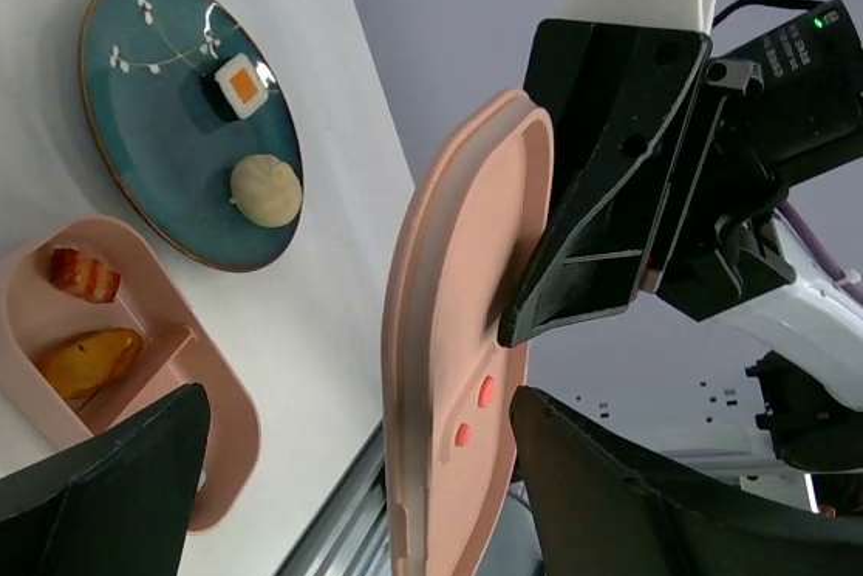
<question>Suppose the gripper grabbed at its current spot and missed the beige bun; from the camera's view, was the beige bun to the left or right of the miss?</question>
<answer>left</answer>
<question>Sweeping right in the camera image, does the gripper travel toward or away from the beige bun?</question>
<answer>away from</answer>
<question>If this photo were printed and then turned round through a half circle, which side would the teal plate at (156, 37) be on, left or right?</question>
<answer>right</answer>
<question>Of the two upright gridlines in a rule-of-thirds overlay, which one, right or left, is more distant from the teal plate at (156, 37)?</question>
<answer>right</answer>
